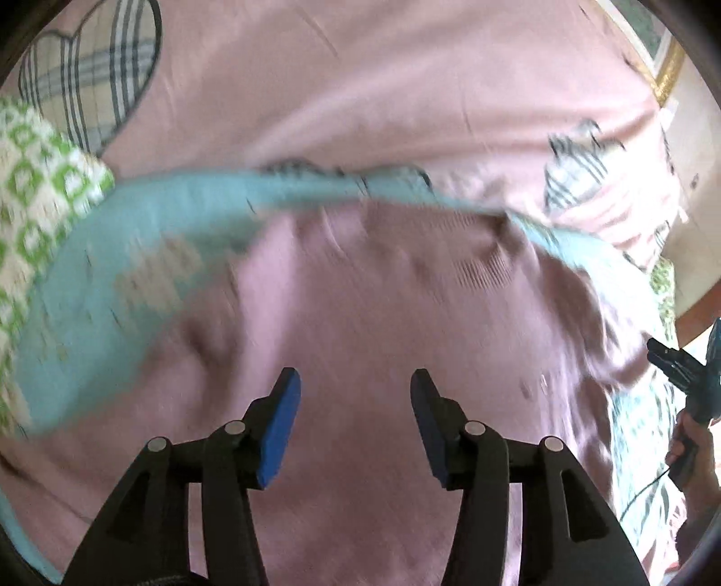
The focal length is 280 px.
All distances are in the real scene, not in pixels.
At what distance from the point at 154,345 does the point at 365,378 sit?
0.176 meters

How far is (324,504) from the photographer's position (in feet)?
0.536

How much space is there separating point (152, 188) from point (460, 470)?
34.3cm

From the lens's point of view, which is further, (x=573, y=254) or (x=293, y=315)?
(x=573, y=254)

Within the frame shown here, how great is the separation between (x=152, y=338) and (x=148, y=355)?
0.015m

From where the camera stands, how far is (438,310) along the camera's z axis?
25.1cm

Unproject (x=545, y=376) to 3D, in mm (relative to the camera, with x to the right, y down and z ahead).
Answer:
(225, 92, 260)

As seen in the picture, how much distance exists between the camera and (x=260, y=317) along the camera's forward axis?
7.95 inches

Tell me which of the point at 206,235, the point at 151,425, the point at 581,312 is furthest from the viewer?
the point at 581,312

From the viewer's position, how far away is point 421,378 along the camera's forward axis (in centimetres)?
10.5

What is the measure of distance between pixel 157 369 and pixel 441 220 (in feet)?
1.044

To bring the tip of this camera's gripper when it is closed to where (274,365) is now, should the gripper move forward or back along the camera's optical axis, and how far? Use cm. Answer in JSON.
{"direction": "forward", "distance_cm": 6.2}

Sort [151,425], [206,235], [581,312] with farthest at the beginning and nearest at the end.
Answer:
[581,312]
[206,235]
[151,425]

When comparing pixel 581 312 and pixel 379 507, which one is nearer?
pixel 379 507

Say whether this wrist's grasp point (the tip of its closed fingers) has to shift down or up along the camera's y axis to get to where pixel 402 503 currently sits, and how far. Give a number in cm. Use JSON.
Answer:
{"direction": "down", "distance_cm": 12.9}

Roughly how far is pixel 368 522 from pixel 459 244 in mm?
286

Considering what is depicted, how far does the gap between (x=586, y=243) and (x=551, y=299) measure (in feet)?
0.817

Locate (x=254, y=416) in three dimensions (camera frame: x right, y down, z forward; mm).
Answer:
(-34, 39, 82)

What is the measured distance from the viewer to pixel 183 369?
17.6cm

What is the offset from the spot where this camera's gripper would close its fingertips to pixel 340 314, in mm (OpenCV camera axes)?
(-12, -22, 95)

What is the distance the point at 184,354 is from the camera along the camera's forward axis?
0.592ft

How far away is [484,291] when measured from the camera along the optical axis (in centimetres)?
27.6

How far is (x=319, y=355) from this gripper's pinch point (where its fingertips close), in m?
0.084

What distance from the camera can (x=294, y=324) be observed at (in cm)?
21.1

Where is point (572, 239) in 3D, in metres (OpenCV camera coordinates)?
(0.407, -0.111, 0.393)

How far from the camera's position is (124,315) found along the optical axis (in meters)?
0.178

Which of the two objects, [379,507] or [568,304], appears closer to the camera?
[379,507]
